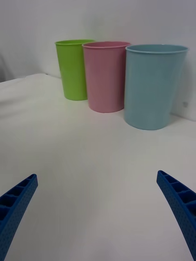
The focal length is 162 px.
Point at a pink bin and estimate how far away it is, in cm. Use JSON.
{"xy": [105, 78], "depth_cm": 52.2}
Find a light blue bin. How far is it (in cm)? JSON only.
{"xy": [152, 89], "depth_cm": 42.2}
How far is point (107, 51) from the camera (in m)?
0.472
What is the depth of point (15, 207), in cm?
10.3
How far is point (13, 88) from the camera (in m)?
0.859
